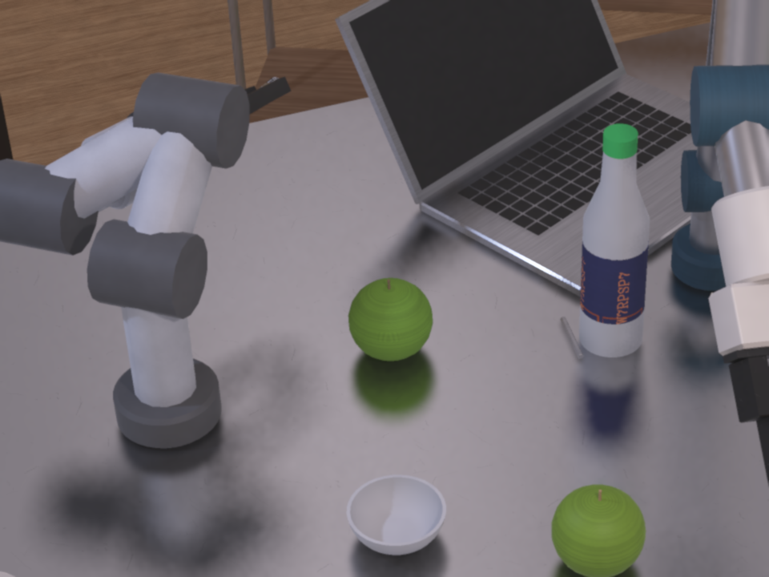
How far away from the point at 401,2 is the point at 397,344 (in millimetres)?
411

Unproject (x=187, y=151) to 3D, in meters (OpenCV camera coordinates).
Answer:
(-0.169, -0.117, 1.591)

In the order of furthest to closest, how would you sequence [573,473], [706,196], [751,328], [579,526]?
[706,196] → [573,473] → [579,526] → [751,328]

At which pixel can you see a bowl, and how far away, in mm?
(396, 514), 1581 mm

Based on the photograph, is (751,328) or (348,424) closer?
(751,328)

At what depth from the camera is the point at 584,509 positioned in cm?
148.6

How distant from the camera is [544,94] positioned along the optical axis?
2.034 meters

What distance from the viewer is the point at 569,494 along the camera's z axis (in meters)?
1.511

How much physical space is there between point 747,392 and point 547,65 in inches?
31.35

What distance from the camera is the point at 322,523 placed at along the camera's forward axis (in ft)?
5.186

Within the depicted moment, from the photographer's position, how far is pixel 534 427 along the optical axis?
1665 mm

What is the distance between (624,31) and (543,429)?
2267mm

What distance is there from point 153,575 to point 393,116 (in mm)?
592

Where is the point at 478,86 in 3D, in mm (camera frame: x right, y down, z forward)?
(100, -215, 1979)

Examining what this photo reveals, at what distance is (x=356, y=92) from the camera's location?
2.821 metres

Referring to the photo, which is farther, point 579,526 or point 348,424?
point 348,424

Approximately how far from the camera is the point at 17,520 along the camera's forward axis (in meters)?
1.598

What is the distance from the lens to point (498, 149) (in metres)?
1.992
